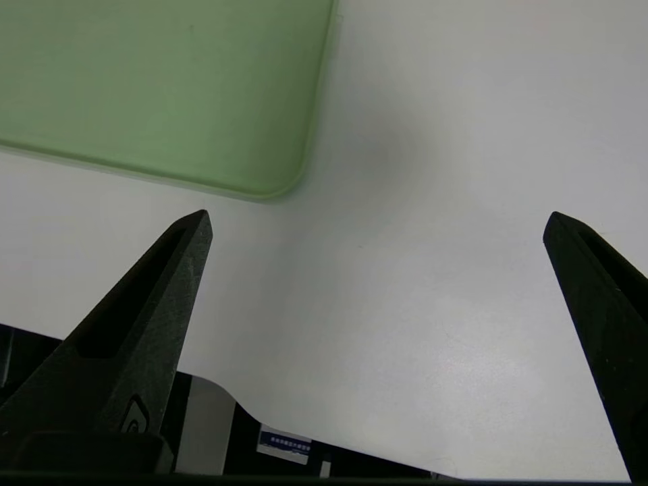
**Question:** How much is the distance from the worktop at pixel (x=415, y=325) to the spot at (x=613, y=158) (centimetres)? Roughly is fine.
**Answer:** Close to 17 cm.

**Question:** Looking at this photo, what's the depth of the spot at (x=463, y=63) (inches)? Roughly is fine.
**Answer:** The spot at (x=463, y=63) sits about 12 in away.

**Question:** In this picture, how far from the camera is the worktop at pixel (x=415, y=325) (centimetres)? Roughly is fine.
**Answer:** It's roughly 31 cm from the lens.

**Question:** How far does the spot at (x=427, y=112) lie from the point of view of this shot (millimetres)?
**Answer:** 306 mm or so.

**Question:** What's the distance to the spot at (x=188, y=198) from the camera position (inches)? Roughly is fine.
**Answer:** About 13 in from the camera.

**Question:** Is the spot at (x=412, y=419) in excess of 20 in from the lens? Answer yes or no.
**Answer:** no

